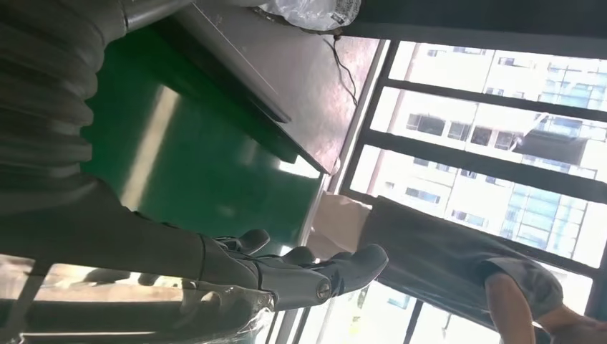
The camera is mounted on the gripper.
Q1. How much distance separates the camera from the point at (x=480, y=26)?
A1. About 32 cm

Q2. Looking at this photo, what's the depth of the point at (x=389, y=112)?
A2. About 225 cm

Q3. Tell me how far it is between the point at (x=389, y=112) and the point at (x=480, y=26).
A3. About 201 cm

